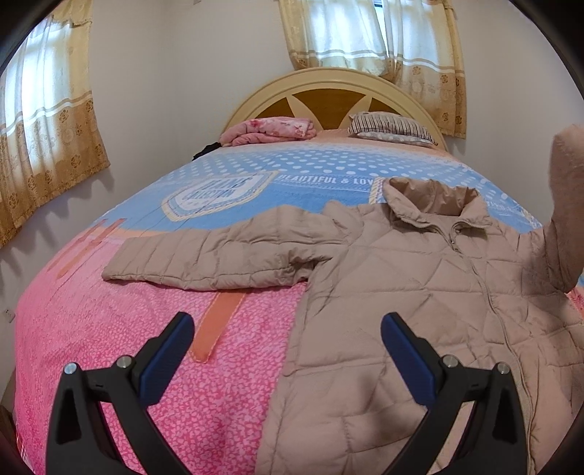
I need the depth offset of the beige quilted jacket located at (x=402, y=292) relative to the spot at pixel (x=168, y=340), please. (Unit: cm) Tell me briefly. Estimated 12.8 centimeters.
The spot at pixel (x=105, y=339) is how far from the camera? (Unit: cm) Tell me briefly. Approximately 20.2 centimeters.
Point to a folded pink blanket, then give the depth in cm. (x=274, y=130), 117.4 centimeters
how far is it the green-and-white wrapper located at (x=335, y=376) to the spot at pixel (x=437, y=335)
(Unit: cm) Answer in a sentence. I can't tell, because I don't see any green-and-white wrapper.
